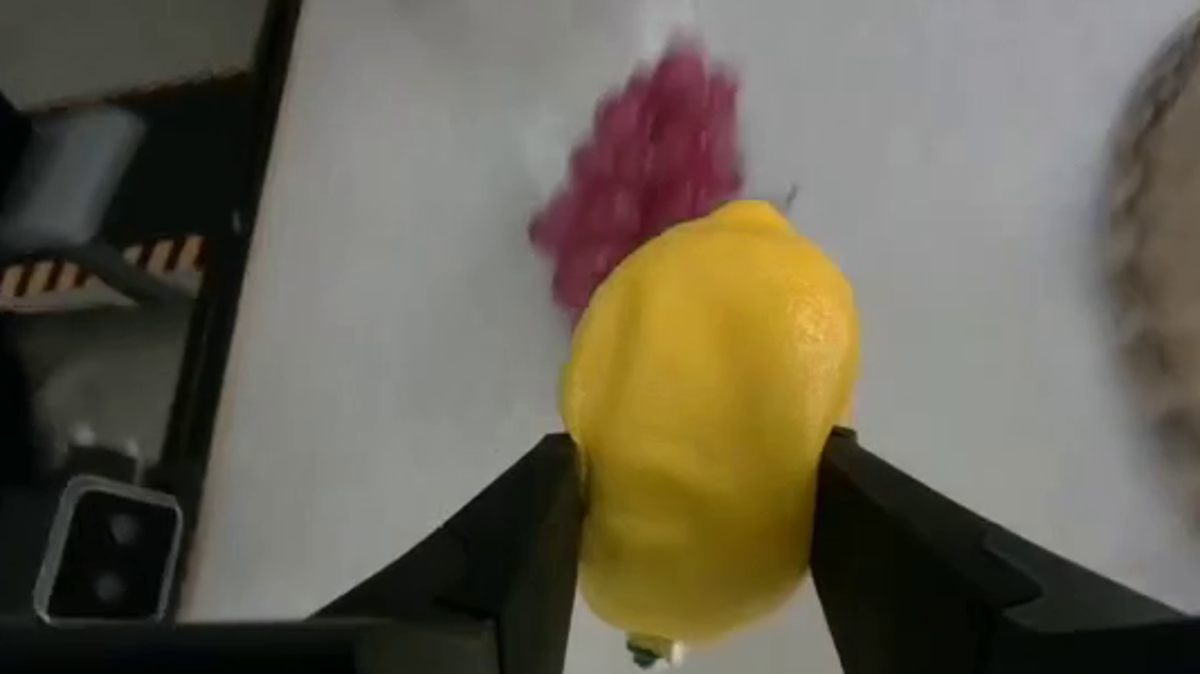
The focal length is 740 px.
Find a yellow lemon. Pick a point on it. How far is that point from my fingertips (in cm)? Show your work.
Where the fingertips would meet: at (707, 472), depth ≈ 10.9 cm
Yellow lemon: at (711, 376), depth ≈ 9.7 cm
Forward = object depth - fingertip depth = 9.7 - 10.9 = -1.2 cm
Right of the fingertips ≈ -0.1 cm
Down from the fingertips ≈ -1.5 cm
Distance = √(forward² + right² + down²) = √((-1.2)² + (-0.1)² + (-1.5)²) = 1.9 cm
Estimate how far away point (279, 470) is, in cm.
25.6
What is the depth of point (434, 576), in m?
0.07
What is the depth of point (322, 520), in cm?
24.6
